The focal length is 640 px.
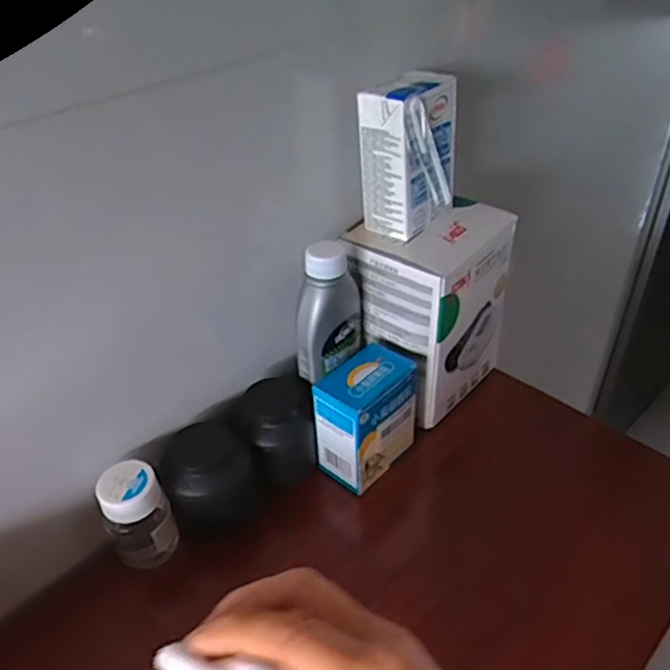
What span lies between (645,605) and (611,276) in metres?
0.847

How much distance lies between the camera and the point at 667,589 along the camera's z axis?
509 millimetres

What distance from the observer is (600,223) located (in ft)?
3.950

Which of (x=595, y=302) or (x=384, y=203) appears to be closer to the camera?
(x=384, y=203)

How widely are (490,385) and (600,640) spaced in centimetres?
23.7

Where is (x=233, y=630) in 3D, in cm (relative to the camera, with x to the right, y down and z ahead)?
(-3.9, 11.3, 24.4)

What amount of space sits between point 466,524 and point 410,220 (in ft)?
0.973

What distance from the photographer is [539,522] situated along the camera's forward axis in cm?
56.0

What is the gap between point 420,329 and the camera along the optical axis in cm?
49.0

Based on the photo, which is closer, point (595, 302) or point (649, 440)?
point (595, 302)

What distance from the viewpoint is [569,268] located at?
1325 millimetres

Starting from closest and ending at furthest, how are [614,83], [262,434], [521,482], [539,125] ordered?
1. [262,434]
2. [521,482]
3. [614,83]
4. [539,125]

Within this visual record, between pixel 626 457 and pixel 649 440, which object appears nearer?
pixel 626 457

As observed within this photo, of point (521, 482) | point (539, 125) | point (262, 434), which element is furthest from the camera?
point (539, 125)

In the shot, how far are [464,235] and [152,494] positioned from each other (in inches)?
11.65

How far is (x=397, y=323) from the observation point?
50.1 centimetres

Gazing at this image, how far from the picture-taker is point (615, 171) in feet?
3.831

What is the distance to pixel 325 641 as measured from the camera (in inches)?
9.19

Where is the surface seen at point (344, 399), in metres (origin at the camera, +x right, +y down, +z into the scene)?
(0.007, 0.046, 0.460)

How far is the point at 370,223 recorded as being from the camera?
0.501 m

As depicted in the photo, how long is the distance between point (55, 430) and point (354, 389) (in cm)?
86.8

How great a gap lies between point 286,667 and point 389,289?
30.9 cm

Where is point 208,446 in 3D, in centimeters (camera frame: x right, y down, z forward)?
(-9.4, 8.2, 47.4)
